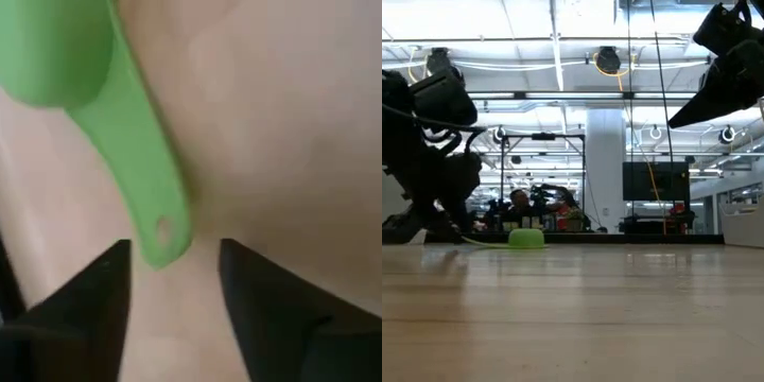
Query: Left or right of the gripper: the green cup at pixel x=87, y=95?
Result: Left.
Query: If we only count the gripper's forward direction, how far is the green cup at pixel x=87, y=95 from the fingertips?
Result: About 4.0 centimetres.
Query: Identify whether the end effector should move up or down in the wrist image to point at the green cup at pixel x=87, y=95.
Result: Up.
